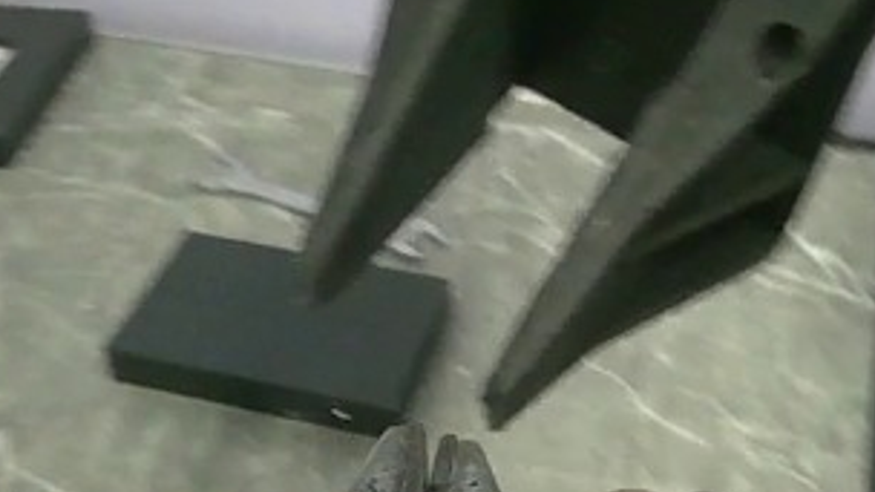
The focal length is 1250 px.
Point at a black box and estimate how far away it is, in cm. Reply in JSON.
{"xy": [225, 340], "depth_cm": 64.5}
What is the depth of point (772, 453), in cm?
62.4
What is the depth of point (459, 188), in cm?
78.1
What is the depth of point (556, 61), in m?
0.26
